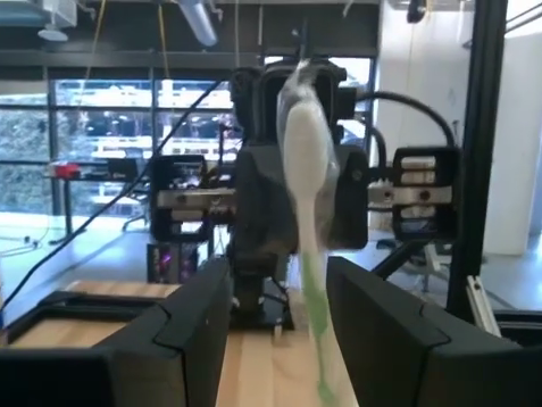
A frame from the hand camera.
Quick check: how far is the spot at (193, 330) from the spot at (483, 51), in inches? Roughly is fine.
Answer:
Close to 26 in.
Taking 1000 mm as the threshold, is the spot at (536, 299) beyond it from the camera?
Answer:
Yes
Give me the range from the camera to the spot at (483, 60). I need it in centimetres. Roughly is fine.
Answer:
It's about 58 cm away.
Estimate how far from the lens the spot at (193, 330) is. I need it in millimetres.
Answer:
The spot at (193, 330) sits about 62 mm away.
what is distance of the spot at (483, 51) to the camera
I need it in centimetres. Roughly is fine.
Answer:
I'd estimate 57 cm.
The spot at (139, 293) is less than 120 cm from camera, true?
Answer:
Yes
